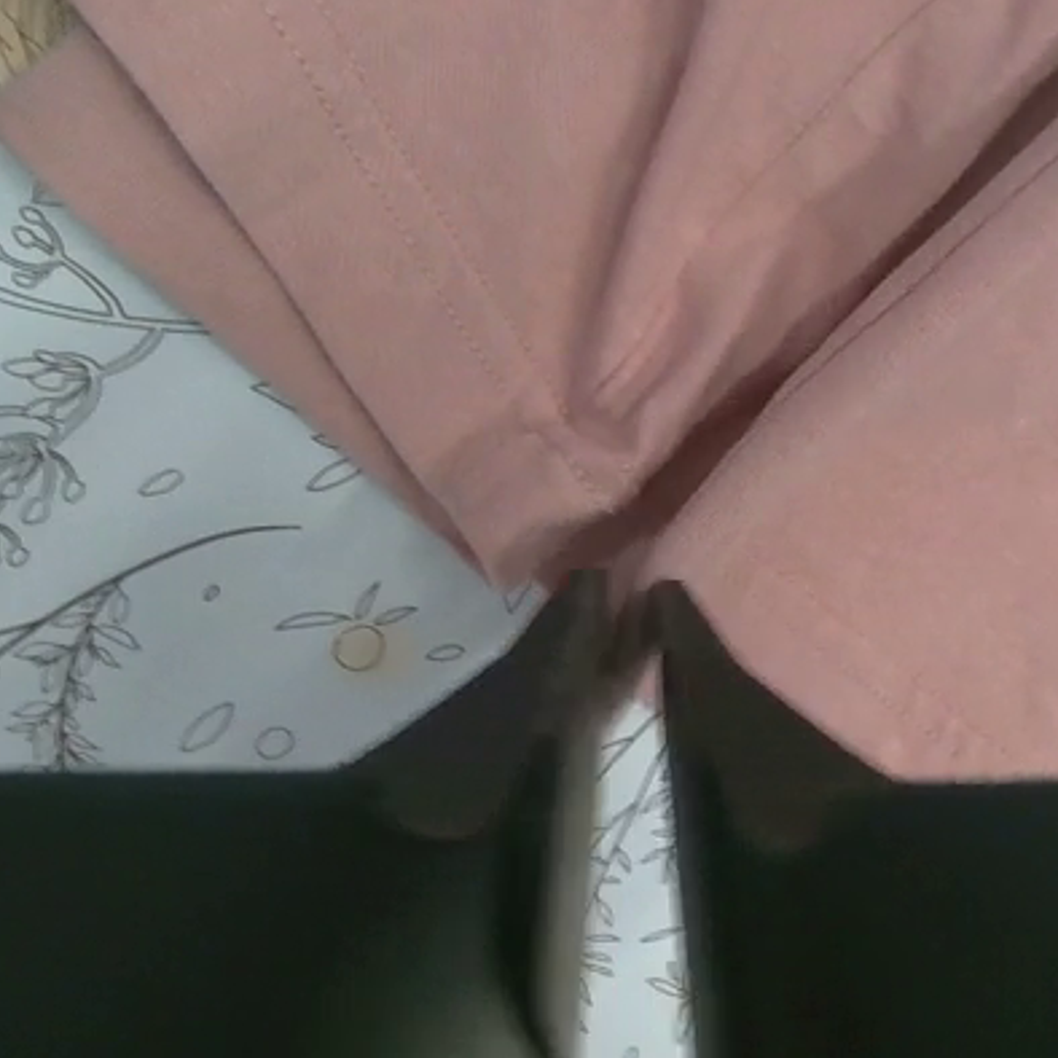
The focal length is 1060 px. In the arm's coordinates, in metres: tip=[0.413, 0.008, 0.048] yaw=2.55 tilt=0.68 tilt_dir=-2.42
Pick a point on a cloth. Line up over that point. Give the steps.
Cloth: pixel (629, 100)
Where the gripper would land: (603, 561)
Gap right in the image ≈ 0.006 m
Gap up in the image ≈ 0.070 m
Image right, in the arm's axes = (cos(yaw), sin(yaw)) = (cos(2.55), sin(2.55)) = (-0.830, 0.558)
Image up, in the arm's axes = (-sin(yaw), cos(yaw)) = (-0.558, -0.830)
Move = gap right · image right + gap up · image up = 0.006 · (-0.830, 0.558) + 0.070 · (-0.558, -0.830) = (-0.044, -0.055) m
Goal = tip + move = (0.413, 0.008) + (-0.044, -0.055) = (0.369, -0.047) m
Distance to move = √((-0.044)² + (-0.055)²) = 0.070 m
Lined up to begin with (within 0.02 m)? 0.070 ≥ 0.02, so no
